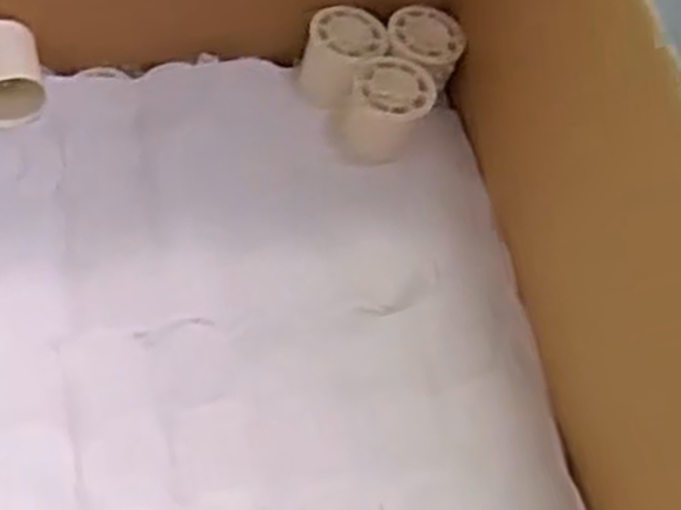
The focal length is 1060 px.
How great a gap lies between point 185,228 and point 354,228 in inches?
4.44

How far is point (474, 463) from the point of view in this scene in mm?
633

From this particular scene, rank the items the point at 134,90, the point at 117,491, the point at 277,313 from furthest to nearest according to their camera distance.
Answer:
the point at 134,90
the point at 277,313
the point at 117,491

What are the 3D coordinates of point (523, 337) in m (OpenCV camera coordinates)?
(0.116, 0.052, 0.698)

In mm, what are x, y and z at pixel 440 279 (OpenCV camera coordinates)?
(64, 15, 700)

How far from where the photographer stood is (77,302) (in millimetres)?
644

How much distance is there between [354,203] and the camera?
2.370 feet

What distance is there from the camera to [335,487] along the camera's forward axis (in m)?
0.611

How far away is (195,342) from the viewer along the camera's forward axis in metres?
0.648

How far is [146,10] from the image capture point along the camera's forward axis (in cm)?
72.9

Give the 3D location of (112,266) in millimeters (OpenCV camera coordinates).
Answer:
(-145, 8, 664)

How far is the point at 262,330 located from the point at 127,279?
3.58 inches

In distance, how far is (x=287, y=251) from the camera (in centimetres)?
69.2

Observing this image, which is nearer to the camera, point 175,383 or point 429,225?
point 175,383

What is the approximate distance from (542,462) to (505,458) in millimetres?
25

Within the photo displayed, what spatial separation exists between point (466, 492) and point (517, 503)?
0.031 meters

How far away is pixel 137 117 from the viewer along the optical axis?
73.6 cm

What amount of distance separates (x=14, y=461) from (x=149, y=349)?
103 mm

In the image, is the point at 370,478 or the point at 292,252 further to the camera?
the point at 292,252

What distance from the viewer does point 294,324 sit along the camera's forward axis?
661mm

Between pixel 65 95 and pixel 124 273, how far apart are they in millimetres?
156

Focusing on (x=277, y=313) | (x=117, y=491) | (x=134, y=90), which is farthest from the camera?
(x=134, y=90)
